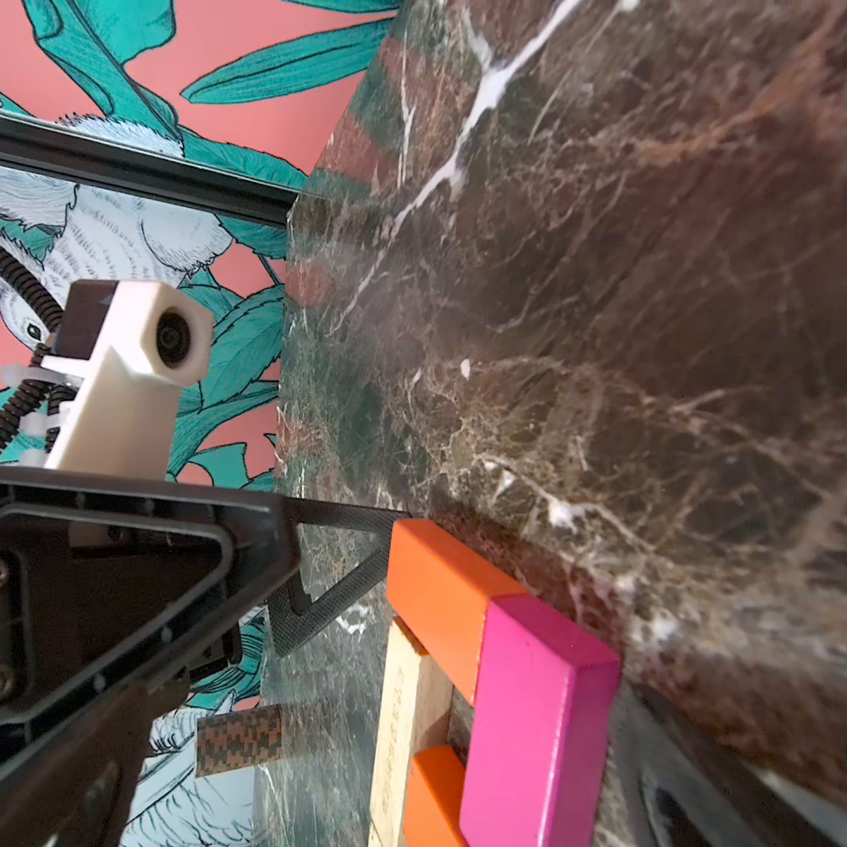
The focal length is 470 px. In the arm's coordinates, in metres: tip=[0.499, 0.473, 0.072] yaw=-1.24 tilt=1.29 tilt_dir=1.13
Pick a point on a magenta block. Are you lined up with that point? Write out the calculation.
Magenta block: pixel (539, 704)
Where the gripper would land if lowered straight down: (515, 693)
Gap right in the picture ~ 0.008 m
Gap up in the picture ~ -0.001 m
Picture right, in the arm's axes = (cos(yaw), sin(yaw)) = (cos(-1.24), sin(-1.24)) = (0.325, -0.946)
Picture up, in the arm's axes = (-sin(yaw), cos(yaw)) = (0.946, 0.325)
Move = gap right * picture right + gap up * picture up = 0.008 * (0.325, -0.946) + (-0.001) * (0.946, 0.325) = (0.002, -0.008) m
Target = tip + move = (0.499, 0.473) + (0.002, -0.008) = (0.501, 0.465) m
Length of the move = sqrt(0.002**2 + (-0.008)**2) = 0.008 m
Lined up (within 0.02 m)? 0.008 < 0.02, so yes
